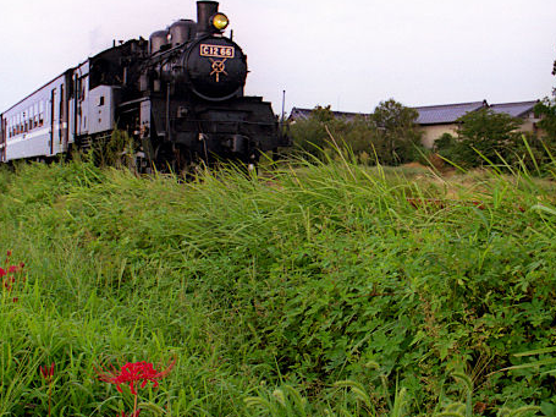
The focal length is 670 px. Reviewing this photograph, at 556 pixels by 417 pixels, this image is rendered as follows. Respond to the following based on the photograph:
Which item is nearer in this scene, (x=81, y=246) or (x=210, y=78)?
(x=81, y=246)

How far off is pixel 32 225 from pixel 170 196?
6.00ft

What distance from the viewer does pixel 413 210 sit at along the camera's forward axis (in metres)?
4.54

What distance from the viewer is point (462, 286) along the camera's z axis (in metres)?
3.04

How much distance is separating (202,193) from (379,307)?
361 centimetres

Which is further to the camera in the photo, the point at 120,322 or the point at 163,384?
the point at 120,322

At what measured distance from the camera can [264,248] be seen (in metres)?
5.03

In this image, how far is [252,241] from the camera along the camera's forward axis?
5.15 m

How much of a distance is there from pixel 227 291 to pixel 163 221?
158cm

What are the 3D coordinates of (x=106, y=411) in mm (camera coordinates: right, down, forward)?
(-679, 813, 2732)

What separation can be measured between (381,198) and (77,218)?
4037 mm

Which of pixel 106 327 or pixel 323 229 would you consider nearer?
pixel 106 327

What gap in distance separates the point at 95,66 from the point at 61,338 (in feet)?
41.8

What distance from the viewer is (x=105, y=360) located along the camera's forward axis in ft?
10.0

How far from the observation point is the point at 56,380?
282 cm

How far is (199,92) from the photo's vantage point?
500 inches

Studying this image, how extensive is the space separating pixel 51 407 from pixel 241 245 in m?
2.71

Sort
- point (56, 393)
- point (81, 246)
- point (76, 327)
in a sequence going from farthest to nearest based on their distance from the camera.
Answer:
1. point (81, 246)
2. point (76, 327)
3. point (56, 393)

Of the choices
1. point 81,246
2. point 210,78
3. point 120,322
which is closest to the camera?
point 120,322

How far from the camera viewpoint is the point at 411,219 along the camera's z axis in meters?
4.14

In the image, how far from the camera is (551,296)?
2.83 metres

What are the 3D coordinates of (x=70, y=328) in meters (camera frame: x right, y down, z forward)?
(-0.97, 0.56, 3.24)

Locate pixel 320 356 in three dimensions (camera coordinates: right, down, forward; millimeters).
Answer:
(246, 846, 3788)
